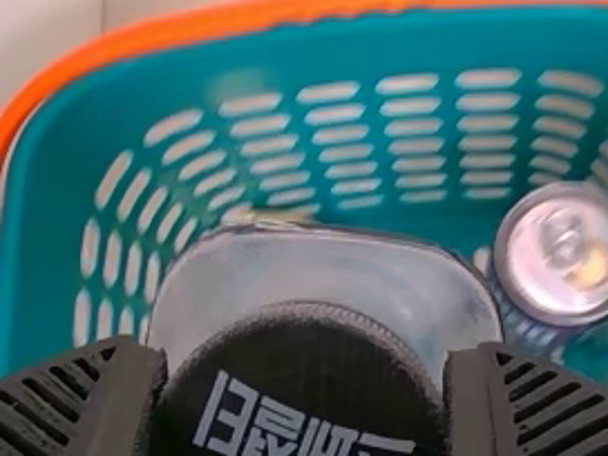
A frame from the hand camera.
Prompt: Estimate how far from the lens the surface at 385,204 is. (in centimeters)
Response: 47.2 centimeters

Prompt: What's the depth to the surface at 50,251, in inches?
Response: 12.9 inches

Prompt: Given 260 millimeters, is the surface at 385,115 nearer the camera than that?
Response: no

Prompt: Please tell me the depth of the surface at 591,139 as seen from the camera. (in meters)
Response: 0.382 meters

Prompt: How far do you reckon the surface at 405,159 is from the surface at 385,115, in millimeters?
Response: 42 millimeters

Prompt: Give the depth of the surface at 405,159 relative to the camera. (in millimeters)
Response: 428 millimeters

